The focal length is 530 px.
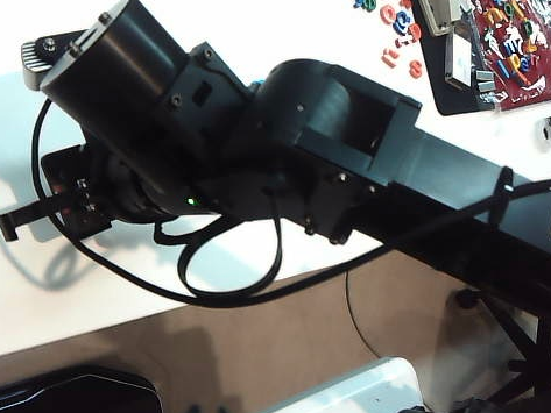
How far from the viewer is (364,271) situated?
166.7 centimetres

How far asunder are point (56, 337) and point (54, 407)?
70.2 centimetres

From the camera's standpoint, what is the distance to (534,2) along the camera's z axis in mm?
915

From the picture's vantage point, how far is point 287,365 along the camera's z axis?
4.766 feet

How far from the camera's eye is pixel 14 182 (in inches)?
16.19

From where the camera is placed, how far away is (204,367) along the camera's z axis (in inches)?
51.71

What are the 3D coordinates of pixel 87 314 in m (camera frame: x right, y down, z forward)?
(-0.153, 0.088, 0.425)

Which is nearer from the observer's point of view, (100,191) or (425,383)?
(100,191)

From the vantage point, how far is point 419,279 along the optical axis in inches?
71.03

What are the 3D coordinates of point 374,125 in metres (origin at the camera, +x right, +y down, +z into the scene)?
(0.041, -0.034, 0.221)

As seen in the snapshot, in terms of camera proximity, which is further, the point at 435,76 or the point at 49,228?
the point at 435,76

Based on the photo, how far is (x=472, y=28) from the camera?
795mm

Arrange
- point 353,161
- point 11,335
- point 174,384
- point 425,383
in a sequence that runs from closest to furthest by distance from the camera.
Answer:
point 353,161 → point 11,335 → point 174,384 → point 425,383

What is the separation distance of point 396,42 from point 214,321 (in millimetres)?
881

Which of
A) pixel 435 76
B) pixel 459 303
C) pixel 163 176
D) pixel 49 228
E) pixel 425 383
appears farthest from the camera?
pixel 459 303

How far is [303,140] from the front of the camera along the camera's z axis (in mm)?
203

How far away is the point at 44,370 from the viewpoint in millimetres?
1104

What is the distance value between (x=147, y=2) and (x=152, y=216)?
0.895 ft

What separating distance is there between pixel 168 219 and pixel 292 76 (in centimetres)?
14.1

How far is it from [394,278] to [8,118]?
1.485 m

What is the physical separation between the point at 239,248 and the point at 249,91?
27.9 cm

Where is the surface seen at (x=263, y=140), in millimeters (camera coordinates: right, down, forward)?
(-5, -26, 208)

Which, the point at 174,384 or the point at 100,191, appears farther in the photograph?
the point at 174,384
